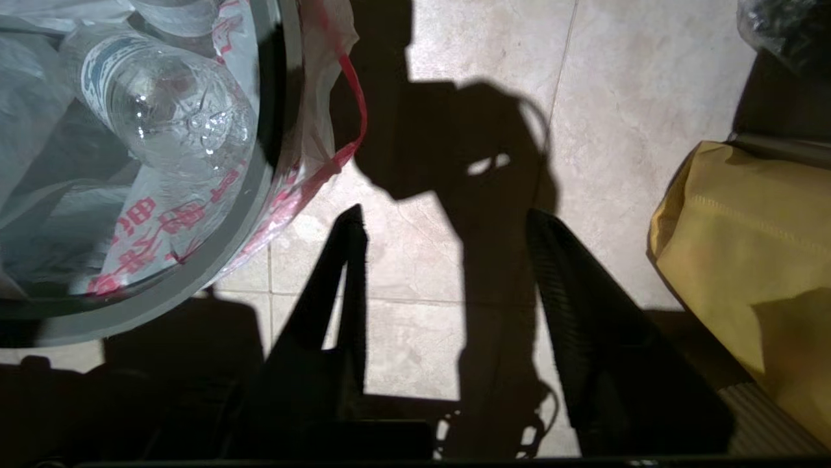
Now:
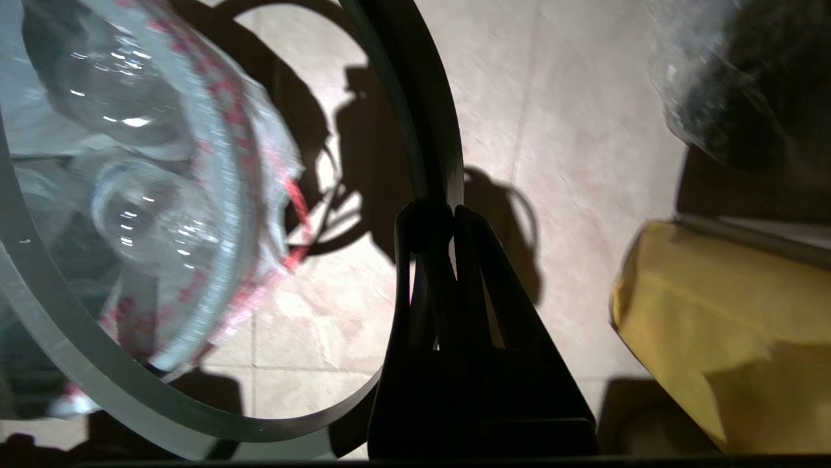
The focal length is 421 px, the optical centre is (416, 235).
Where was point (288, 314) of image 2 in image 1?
[305, 238]
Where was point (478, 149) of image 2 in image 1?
[518, 53]
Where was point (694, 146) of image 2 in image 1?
[766, 53]
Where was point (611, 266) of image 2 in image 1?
[654, 191]
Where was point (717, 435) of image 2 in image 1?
[755, 367]
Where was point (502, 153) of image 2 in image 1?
[545, 59]
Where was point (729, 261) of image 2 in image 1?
[803, 182]
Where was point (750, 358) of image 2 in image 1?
[814, 287]
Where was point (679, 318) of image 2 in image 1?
[730, 246]
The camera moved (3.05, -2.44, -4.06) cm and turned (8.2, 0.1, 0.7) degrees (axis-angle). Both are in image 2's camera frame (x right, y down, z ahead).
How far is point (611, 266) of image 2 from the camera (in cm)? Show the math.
Same point in image 1: (654, 191)
Lens distortion: small
Corrected for the turn = (654, 191) rotated by (-8.2, -0.1, -0.7) degrees = (652, 249)
Disparity in x = 652 - 611 = 41 px
Pixels from centre = 652 - 416 = 236 px
Depth = (focal length * move right - pixels from centre * move ahead) / disparity = (421 * 3.05 - 236 * (-4.06)) / 41 = (1284.05 - (-958.16)) / 41 = 2242.21 / 41 = 54.7 cm
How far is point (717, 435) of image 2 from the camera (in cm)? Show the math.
Same point in image 1: (755, 367)
Lens distortion: small
Corrected for the turn = (755, 367) rotated by (-8.2, -0.1, -0.7) degrees = (775, 432)
Disparity in x = 775 - 717 = 58 px
Pixels from centre = 775 - 416 = 359 px
Depth = (focal length * move right - pixels from centre * move ahead) / disparity = (421 * 3.05 - 359 * (-4.06)) / 58 = (1284.05 - (-1457.54)) / 58 = 2741.59 / 58 = 47.3 cm
